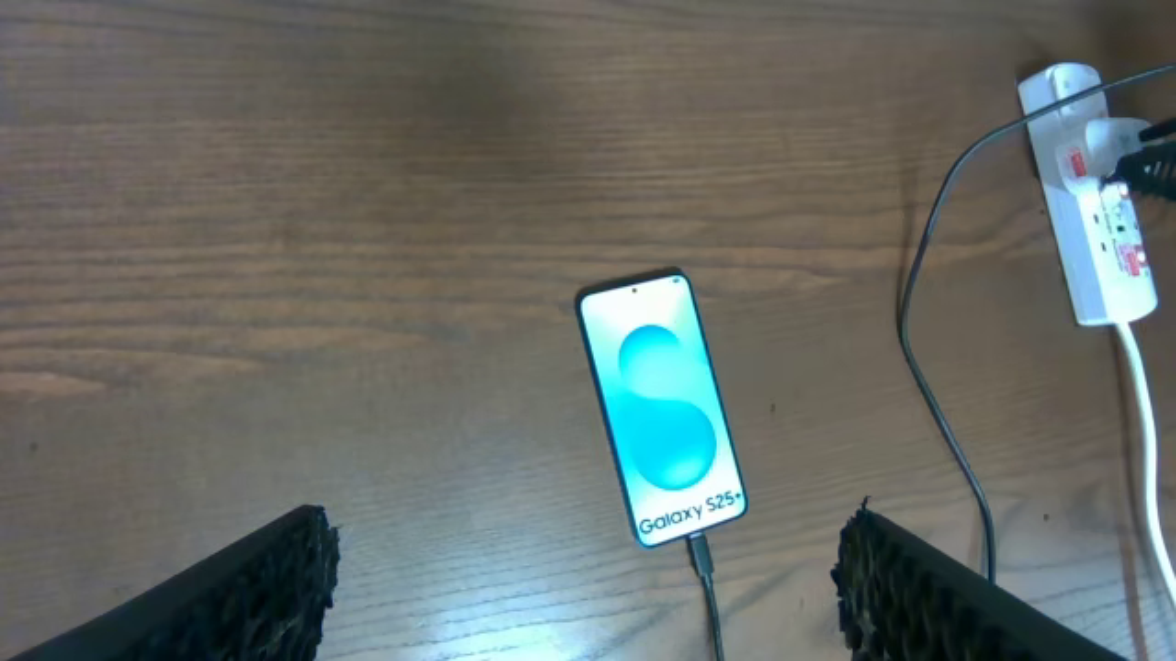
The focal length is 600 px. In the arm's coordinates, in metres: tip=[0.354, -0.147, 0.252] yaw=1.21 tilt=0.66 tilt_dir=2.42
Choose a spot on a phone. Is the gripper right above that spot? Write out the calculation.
Phone: at (675, 459)
Spot straight below the gripper: (467, 455)
Offset right in the picture ~ 0.123 m
Offset up in the picture ~ -0.002 m
Picture right, in the arm's axes = (cos(yaw), sin(yaw)) = (cos(1.21), sin(1.21)) = (0.353, 0.936)
Picture up, in the arm's axes = (-sin(yaw), cos(yaw)) = (-0.936, 0.353)
Move = offset right * picture right + offset up * picture up = 0.123 * (0.353, 0.936) + (-0.002) * (-0.936, 0.353) = (0.045, 0.114) m
Target = tip + move = (0.354, -0.147) + (0.045, 0.114) = (0.399, -0.033) m
Distance to move = sqrt(0.045**2 + 0.114**2) = 0.123 m
Lined up (within 0.02 m)? 0.123 >= 0.02, so no
